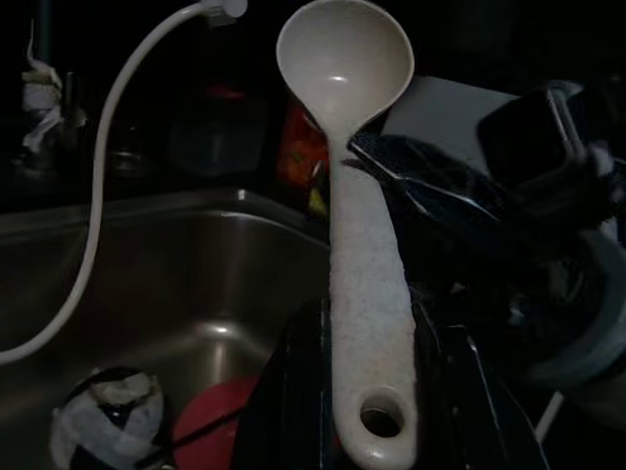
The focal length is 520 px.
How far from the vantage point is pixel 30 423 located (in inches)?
20.04

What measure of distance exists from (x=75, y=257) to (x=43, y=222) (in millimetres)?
47

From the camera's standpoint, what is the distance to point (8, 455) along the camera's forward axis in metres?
0.474

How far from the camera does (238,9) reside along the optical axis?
1.621ft

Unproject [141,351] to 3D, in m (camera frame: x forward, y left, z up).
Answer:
(0.625, 0.211, -0.143)

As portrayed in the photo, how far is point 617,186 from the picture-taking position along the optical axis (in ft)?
0.614

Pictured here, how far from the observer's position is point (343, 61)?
18.7cm

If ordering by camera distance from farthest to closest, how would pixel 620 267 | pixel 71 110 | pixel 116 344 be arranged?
1. pixel 116 344
2. pixel 71 110
3. pixel 620 267

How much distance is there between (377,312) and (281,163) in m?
0.653

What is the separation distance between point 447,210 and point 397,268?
5.6cm

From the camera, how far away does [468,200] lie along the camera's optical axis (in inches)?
6.32

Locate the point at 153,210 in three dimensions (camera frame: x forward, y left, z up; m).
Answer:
(0.589, 0.183, 0.029)

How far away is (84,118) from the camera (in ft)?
1.623

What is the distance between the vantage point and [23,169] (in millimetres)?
521

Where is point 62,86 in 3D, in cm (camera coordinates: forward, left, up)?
(47.0, 23.1, 13.7)

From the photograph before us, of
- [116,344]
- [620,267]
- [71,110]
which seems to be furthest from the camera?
[116,344]

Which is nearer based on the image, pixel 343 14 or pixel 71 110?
pixel 343 14

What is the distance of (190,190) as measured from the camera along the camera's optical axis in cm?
65.1

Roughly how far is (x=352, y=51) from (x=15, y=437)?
504mm

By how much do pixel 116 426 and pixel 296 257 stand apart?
11.38 inches

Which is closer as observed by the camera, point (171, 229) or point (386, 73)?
point (386, 73)

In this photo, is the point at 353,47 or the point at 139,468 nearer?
the point at 353,47
